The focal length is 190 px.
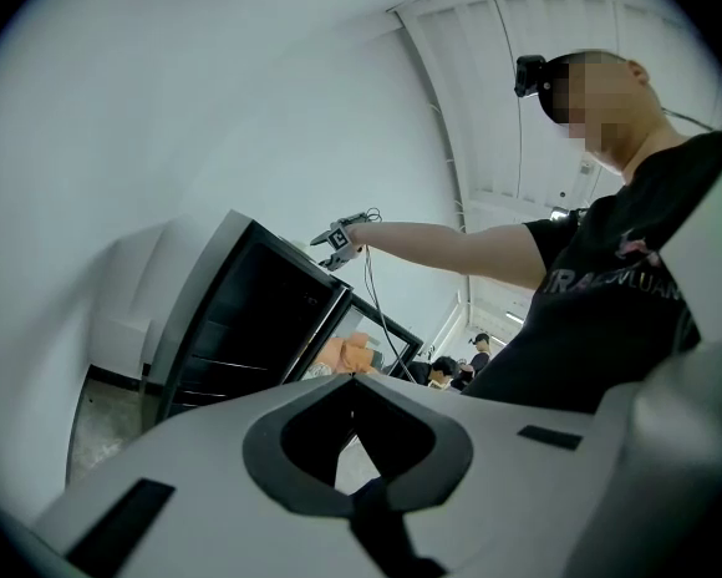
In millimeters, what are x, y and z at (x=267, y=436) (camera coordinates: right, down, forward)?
(-30, 49, 48)

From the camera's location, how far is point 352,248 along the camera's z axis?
1.494 feet

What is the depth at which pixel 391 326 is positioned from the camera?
630 mm

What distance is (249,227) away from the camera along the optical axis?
33.2 cm

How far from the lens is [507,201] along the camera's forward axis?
1.68 meters

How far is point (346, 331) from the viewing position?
60.6 centimetres

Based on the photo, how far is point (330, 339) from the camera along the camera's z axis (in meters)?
0.59

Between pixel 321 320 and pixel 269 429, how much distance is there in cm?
52.0

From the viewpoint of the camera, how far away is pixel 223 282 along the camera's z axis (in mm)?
322

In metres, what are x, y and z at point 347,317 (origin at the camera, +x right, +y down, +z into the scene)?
(-0.041, 0.089, 0.590)

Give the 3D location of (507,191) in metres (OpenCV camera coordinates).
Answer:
(1.629, -1.048, 1.641)

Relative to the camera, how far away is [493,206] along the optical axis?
176.8 cm

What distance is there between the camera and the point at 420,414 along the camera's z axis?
0.07 meters
